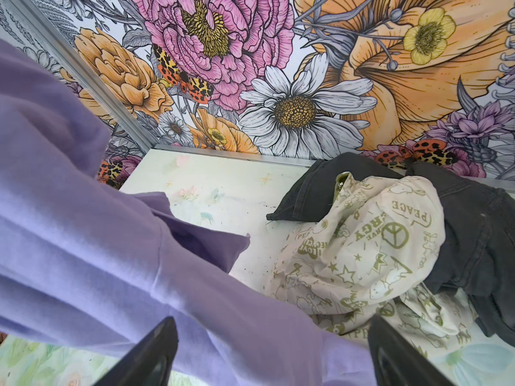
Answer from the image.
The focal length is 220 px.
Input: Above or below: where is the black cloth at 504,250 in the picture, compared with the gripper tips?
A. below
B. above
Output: B
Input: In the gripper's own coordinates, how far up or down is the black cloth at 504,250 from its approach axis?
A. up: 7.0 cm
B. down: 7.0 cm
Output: B
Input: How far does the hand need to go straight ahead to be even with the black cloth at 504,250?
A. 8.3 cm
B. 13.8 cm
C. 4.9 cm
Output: B
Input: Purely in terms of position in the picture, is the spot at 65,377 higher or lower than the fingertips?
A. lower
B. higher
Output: A
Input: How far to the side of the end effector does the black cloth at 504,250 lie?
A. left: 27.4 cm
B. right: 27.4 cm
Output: B
